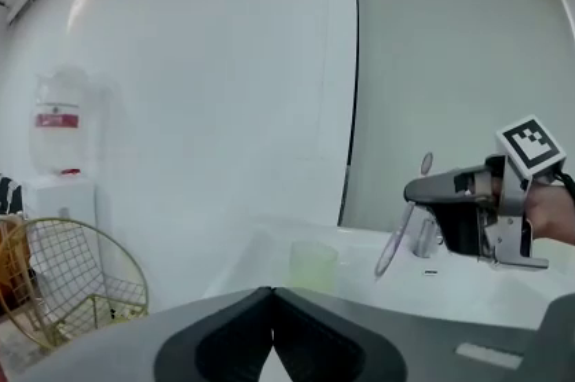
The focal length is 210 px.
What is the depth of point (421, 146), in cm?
65.0
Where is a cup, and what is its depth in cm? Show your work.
Pixel: (312, 263)
Edges: (289, 262), (336, 269)
Apparent size = sqrt((336 - 289)^2 + (269 - 262)^2) = 48 px
True size ≈ 7.6 cm
Distance from the camera = focal length * true size / apparent size = 210 * 7.6 / 48 = 33.2 cm
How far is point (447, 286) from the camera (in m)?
0.388
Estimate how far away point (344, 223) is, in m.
0.732
